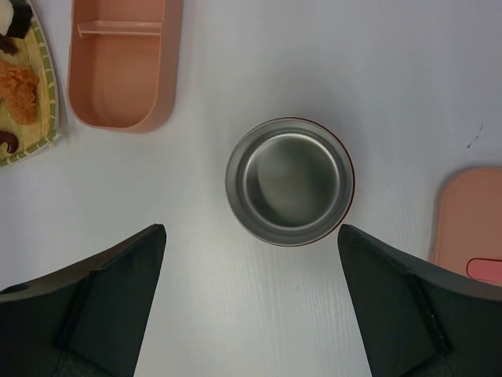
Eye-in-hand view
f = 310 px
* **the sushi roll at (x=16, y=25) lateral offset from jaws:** 26 centimetres to the left
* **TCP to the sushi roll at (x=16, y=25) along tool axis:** 28 centimetres
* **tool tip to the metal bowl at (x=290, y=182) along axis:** 13 centimetres
